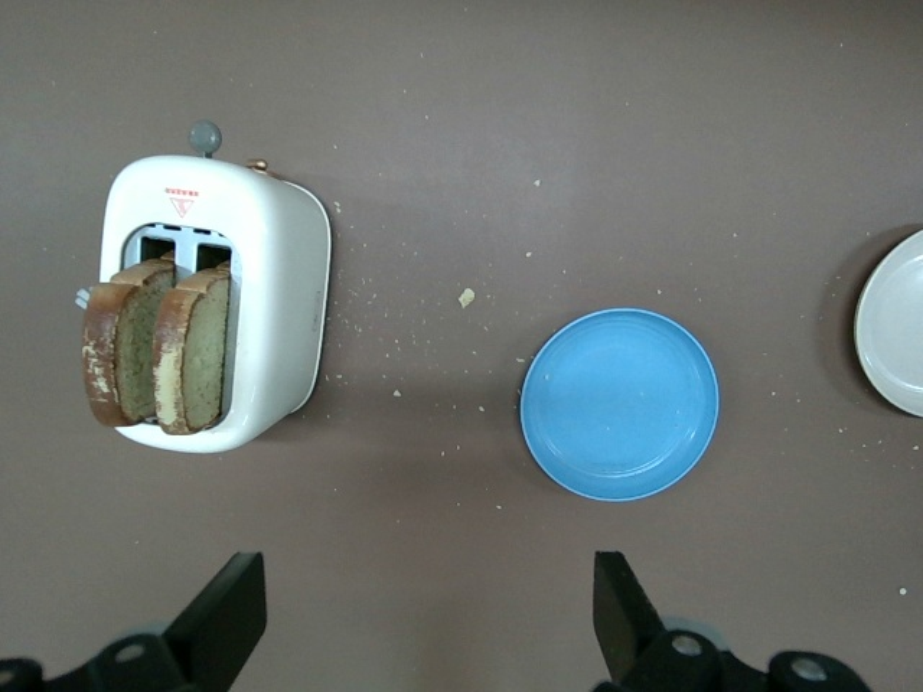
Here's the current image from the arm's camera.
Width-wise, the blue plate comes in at 196 mm.
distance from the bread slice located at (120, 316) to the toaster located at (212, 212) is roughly 99 mm
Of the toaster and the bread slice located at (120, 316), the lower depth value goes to the bread slice.
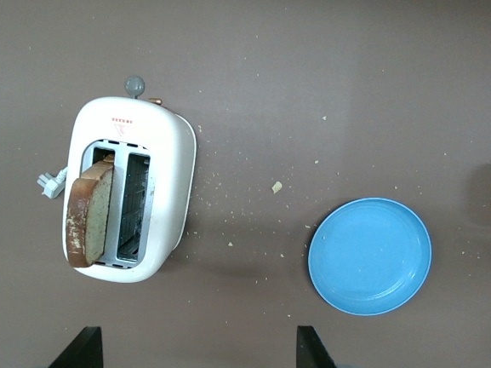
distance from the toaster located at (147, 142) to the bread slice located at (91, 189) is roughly 87 mm
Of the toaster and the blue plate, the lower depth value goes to the toaster.
